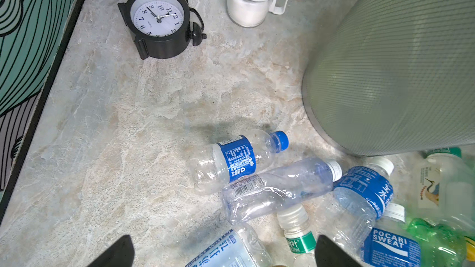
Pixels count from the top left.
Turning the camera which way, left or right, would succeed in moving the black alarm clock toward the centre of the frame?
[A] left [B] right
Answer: [A] left
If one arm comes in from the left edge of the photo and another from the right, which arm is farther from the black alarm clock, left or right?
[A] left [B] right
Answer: [B] right
